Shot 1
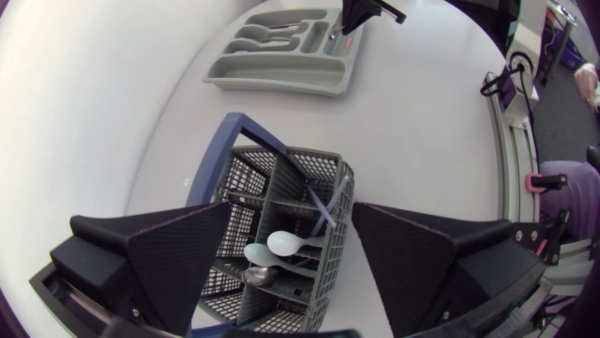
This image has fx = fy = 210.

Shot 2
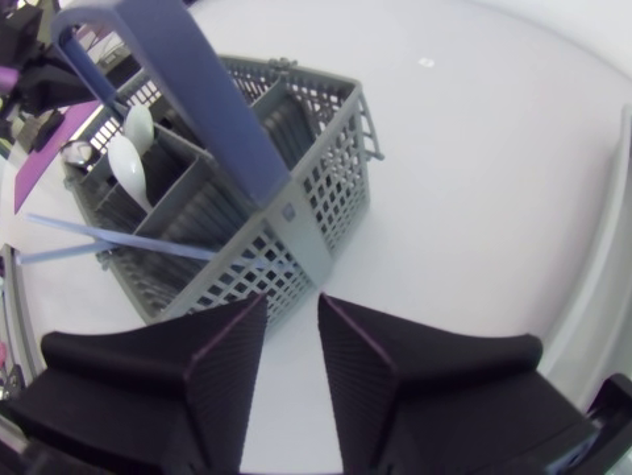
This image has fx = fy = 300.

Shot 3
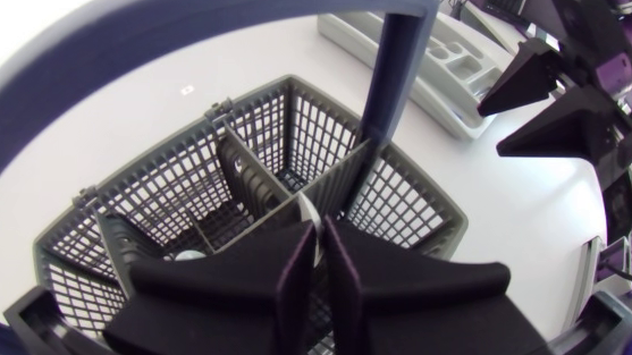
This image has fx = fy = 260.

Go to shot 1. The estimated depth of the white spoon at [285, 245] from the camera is 19.2 centimetres.
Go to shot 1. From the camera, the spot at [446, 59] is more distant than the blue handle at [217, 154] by 18.3 centimetres.
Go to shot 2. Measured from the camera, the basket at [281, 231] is 13.2 centimetres away.
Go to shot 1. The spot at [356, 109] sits 36.5 centimetres from the camera.
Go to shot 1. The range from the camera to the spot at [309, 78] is 43.5 centimetres.
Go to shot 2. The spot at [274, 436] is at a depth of 17.8 centimetres.
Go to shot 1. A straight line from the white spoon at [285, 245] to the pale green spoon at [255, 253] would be 3.3 centimetres long.
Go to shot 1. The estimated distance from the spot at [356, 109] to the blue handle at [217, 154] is 28.7 centimetres.
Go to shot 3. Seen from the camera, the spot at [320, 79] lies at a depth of 35.2 centimetres.
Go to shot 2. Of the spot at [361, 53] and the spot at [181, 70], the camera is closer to the spot at [181, 70].
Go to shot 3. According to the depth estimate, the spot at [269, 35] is 41.2 centimetres from the camera.
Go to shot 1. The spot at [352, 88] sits 38.7 centimetres from the camera.
